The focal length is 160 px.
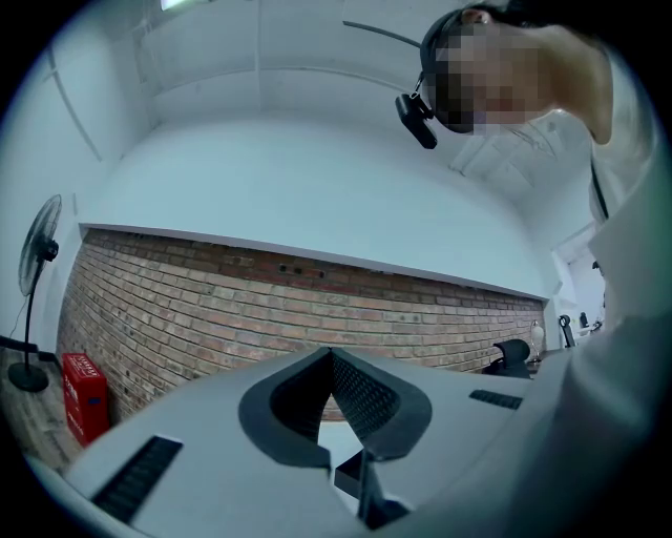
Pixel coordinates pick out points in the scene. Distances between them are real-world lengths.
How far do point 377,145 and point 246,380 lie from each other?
1.743 metres

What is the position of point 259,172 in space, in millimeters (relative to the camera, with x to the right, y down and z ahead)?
(-476, -601, 845)

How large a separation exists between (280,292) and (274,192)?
549mm

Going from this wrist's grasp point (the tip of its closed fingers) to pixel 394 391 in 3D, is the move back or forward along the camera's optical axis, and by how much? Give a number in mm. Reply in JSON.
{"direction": "back", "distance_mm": 54}

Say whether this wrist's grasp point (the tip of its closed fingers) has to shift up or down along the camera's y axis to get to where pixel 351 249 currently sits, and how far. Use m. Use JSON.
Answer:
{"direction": "up", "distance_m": 0.146}

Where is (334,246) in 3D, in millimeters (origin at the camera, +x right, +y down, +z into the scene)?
(-8, -106, 737)

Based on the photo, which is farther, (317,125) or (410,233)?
(317,125)

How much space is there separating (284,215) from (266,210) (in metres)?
0.102

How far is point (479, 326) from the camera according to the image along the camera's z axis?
2.936 ft

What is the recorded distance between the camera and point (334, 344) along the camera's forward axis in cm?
70.1

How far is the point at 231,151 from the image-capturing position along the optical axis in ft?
2.938

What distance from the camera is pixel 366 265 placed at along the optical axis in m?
0.792

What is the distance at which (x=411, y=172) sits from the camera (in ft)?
3.805

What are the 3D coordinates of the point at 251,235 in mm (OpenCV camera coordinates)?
(-395, -154, 680)

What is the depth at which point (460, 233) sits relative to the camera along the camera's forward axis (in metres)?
1.003

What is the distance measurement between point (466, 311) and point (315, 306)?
3.438ft

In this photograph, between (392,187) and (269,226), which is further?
(392,187)

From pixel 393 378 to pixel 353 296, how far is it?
0.750 m

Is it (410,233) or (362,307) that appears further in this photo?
(410,233)

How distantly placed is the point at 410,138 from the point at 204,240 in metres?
2.332

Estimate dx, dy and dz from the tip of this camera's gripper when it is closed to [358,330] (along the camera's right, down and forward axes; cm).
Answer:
(10.3, 25.1, 63.6)

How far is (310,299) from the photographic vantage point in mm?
762

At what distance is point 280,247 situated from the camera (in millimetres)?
707

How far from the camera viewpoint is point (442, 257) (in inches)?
33.84

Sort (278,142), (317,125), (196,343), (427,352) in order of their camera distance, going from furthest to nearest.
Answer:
(317,125) > (278,142) > (427,352) > (196,343)

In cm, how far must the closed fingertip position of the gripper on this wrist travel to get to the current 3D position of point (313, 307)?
66.5

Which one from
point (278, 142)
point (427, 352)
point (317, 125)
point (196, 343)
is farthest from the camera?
point (317, 125)
